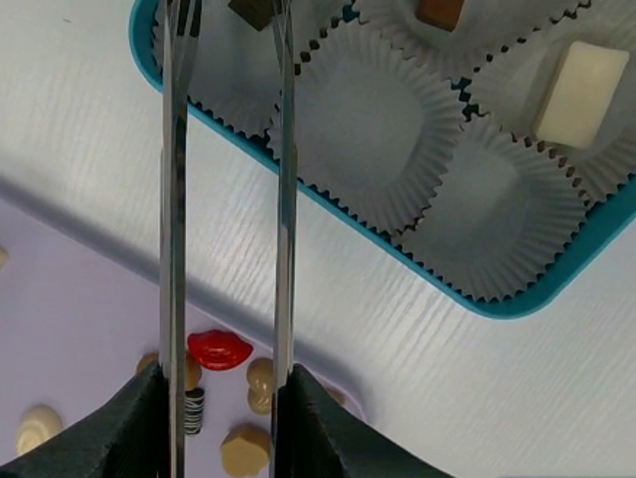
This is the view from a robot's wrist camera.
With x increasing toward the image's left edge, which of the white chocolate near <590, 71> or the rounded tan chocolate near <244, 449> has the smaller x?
the white chocolate
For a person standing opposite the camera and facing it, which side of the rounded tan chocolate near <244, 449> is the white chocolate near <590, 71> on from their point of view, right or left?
left
